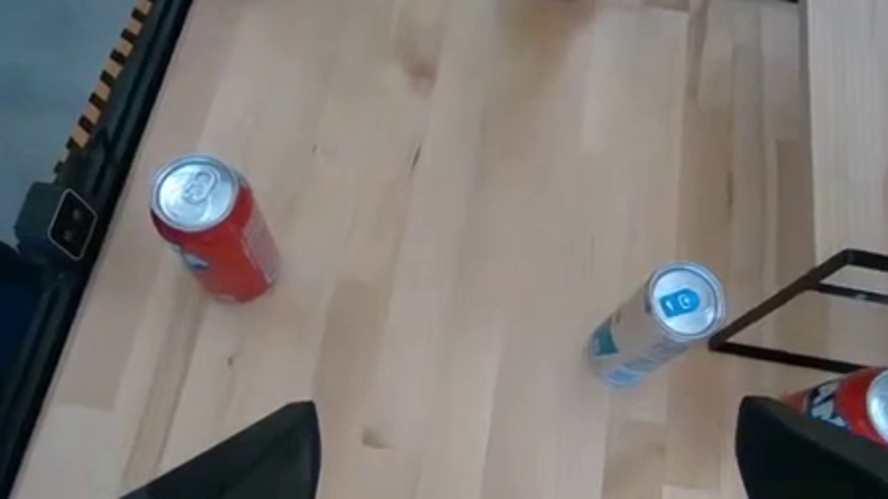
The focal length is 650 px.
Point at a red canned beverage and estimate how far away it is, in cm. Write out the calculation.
Pixel: (205, 213)
Endpoints: (181, 256), (253, 197)
Apparent span = √((253 − 181)² + (256 − 197)²) = 93 px
Actual span ≈ 6.0 cm
Distance from the camera = focal length × actual span ÷ apparent span = 650 × 6.0 ÷ 93 = 41.9 cm
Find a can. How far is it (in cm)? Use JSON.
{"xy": [881, 402], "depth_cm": 41.3}
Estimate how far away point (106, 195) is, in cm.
52.1
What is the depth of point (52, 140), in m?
1.43
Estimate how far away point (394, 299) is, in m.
0.53
